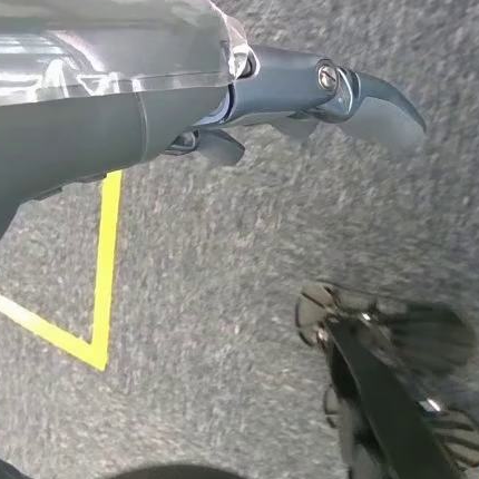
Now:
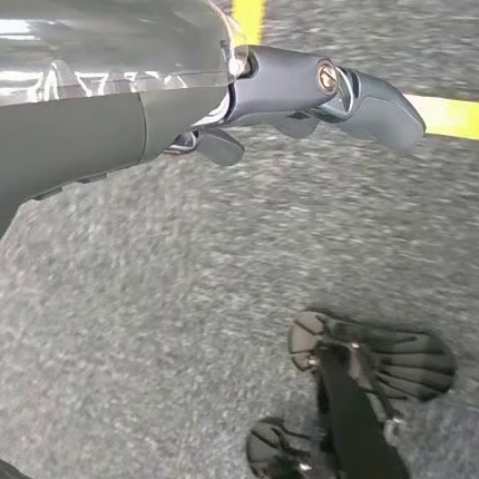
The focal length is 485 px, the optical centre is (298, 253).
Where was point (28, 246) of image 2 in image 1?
[78, 222]
